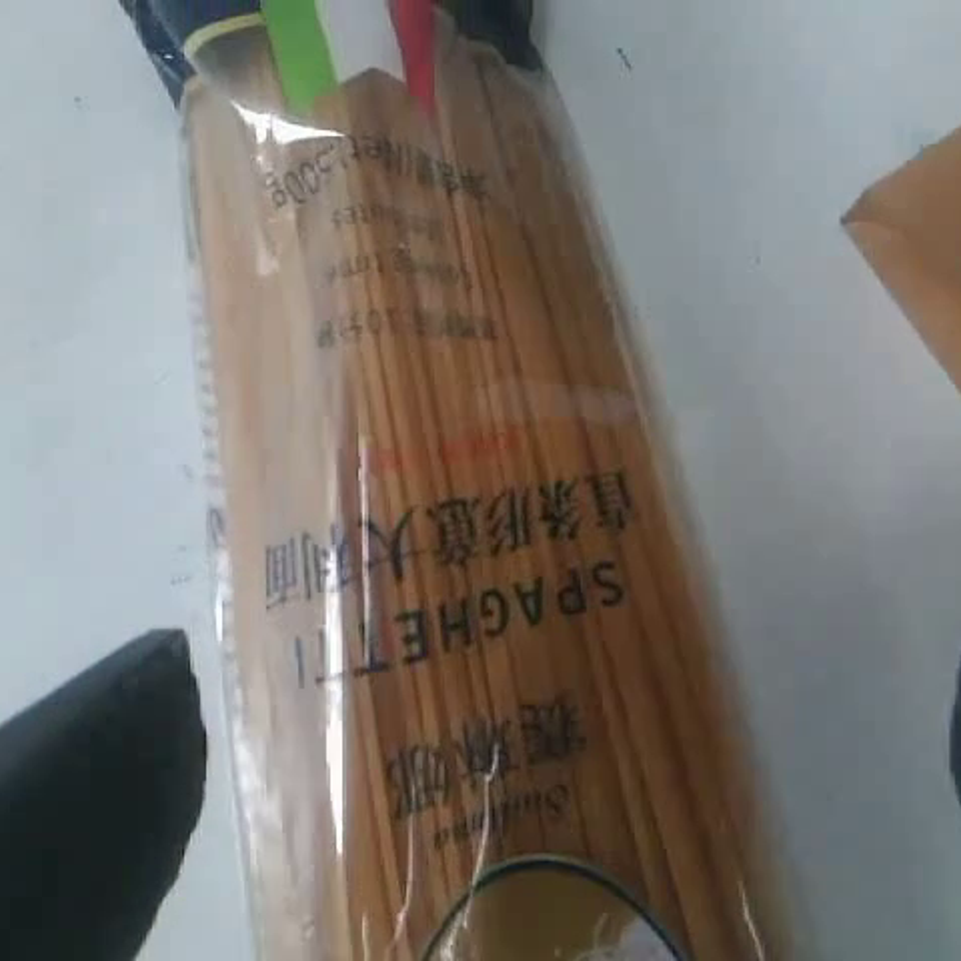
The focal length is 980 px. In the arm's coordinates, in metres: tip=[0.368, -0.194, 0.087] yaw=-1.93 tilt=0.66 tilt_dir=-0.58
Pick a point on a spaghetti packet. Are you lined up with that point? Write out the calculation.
Spaghetti packet: pixel (431, 459)
Going straight down, the gripper lands at: (535, 701)
Gap right in the picture ~ -0.019 m
Gap up in the picture ~ 0.038 m
Picture right, in the arm's axes = (cos(yaw), sin(yaw)) = (cos(-1.93), sin(-1.93)) = (-0.352, -0.936)
Picture up, in the arm's axes = (-sin(yaw), cos(yaw)) = (0.936, -0.352)
Move = gap right * picture right + gap up * picture up = -0.019 * (-0.352, -0.936) + 0.038 * (0.936, -0.352) = (0.042, 0.004) m
New position = tip + move = (0.368, -0.194) + (0.042, 0.004) = (0.410, -0.190) m
Distance to move = sqrt(0.042**2 + 0.004**2) = 0.042 m
Lined up (within 0.02 m)? 0.042 >= 0.02, so no
